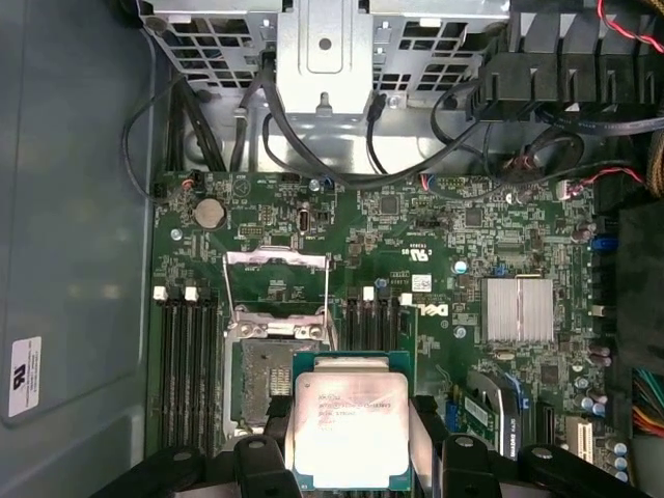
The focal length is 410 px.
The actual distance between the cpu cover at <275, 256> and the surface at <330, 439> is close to 14.5 centimeters.
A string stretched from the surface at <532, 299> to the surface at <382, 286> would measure 10.0 centimeters.
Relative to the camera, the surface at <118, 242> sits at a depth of 24.3 centimeters.
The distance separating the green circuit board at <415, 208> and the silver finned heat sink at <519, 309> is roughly 9.5 centimeters.
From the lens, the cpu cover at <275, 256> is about 27.5 centimeters away.
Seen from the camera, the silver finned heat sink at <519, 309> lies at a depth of 26.9 centimeters.
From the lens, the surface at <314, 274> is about 28.1 centimeters away.
